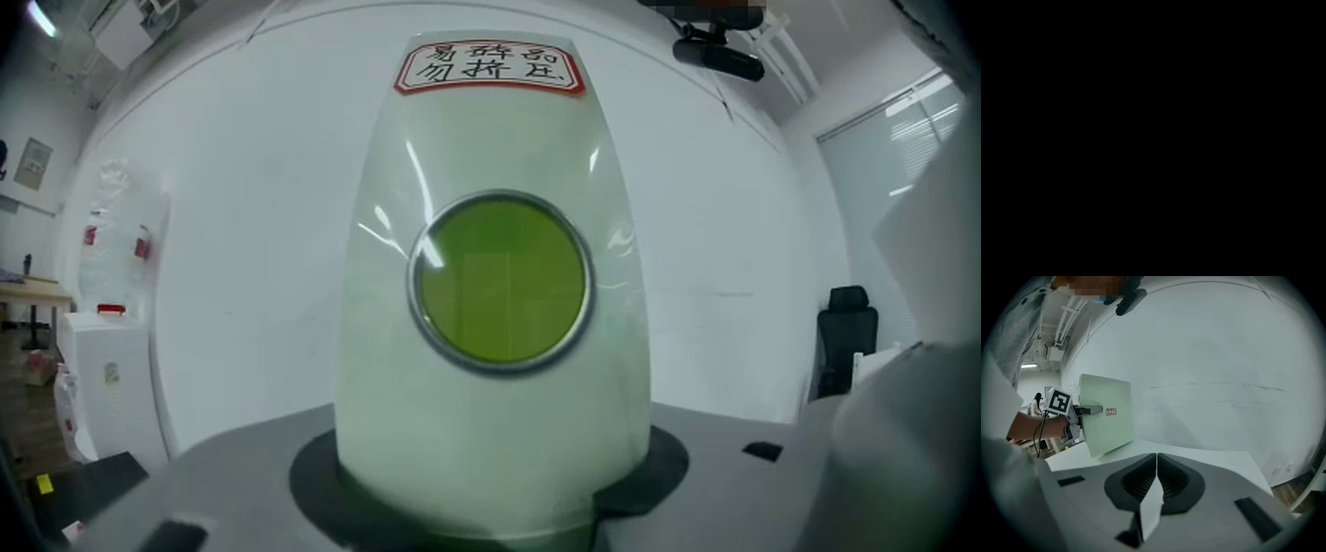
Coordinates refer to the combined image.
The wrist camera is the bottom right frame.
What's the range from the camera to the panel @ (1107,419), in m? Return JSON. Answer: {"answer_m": 0.321}
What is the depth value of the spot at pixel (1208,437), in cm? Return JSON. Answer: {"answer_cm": 45.2}
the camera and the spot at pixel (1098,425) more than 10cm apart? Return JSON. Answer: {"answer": true}
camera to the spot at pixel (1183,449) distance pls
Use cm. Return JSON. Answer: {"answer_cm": 36.2}
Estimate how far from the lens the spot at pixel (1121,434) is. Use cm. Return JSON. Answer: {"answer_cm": 38.4}
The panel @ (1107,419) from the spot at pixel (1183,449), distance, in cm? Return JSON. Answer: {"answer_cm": 37.3}
